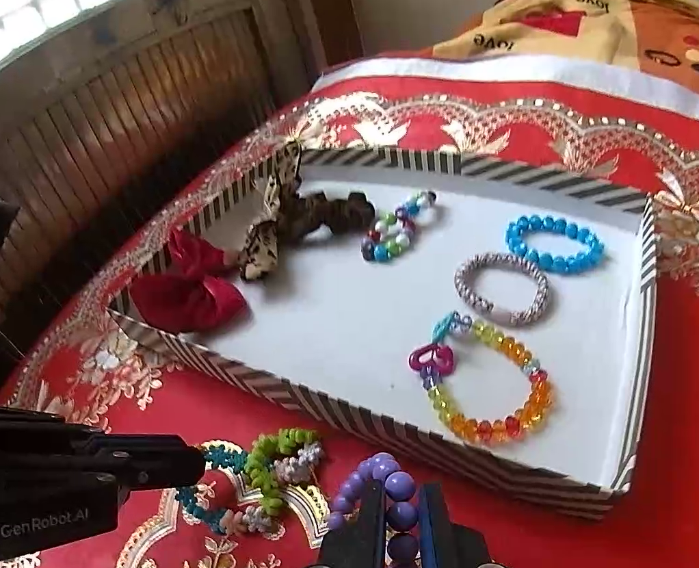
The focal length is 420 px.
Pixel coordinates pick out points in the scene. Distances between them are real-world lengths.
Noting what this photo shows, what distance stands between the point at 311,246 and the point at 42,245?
1.341ft

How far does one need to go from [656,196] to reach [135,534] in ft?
1.511

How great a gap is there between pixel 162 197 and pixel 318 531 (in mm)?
590

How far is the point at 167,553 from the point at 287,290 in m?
0.182

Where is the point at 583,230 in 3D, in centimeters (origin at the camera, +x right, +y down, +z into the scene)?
(15.9, -4.5, 26.0)

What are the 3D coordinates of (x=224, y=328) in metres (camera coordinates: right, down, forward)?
(-0.084, 0.027, 0.276)

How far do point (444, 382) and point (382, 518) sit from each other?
0.117 metres

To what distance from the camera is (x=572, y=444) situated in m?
0.161

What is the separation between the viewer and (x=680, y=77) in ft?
1.108

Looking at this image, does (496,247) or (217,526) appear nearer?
(217,526)

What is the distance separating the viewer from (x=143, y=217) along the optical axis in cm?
59.1

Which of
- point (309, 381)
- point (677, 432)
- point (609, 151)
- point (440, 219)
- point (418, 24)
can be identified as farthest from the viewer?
point (418, 24)

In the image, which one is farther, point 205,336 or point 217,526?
point 205,336

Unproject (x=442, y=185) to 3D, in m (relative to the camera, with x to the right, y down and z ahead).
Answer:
(0.074, -0.083, 0.338)

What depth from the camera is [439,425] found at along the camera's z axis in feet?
0.606

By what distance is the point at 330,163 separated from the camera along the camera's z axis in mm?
385

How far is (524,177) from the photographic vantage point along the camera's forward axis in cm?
29.4

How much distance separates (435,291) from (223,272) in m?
0.159

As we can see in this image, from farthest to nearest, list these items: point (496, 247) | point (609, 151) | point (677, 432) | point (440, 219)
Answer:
point (609, 151) > point (440, 219) > point (496, 247) > point (677, 432)

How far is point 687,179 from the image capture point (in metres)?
0.296

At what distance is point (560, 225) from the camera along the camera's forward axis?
27.1 cm

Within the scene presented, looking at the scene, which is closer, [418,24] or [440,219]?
[440,219]

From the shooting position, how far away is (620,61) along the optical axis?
1.214 feet
